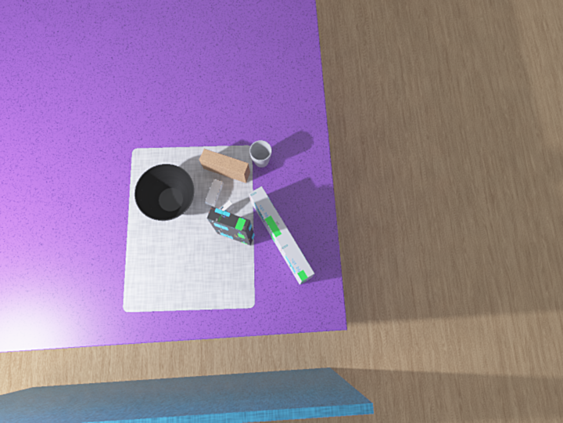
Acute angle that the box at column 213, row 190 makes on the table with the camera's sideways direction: 71 degrees
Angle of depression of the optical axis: 75 degrees
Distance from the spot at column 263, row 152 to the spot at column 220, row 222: 29.7 centimeters
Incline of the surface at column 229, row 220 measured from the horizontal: 1 degree
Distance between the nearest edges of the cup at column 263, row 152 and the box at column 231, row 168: 1.7 centimeters
